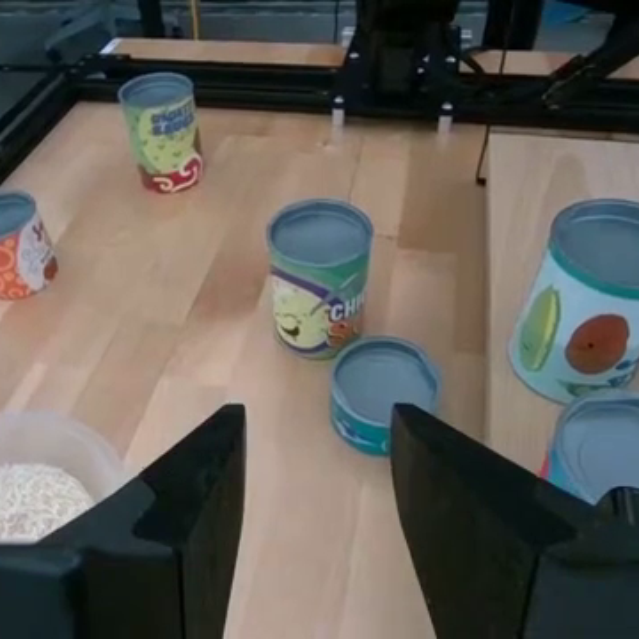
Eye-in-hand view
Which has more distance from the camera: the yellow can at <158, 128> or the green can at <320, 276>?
the yellow can
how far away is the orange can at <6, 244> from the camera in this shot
roughly 41.3 cm
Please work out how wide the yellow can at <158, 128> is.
roughly 5.8 cm
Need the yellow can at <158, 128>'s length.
roughly 10.2 cm
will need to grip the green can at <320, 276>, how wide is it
roughly 6.0 cm
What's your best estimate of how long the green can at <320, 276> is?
roughly 10.3 cm
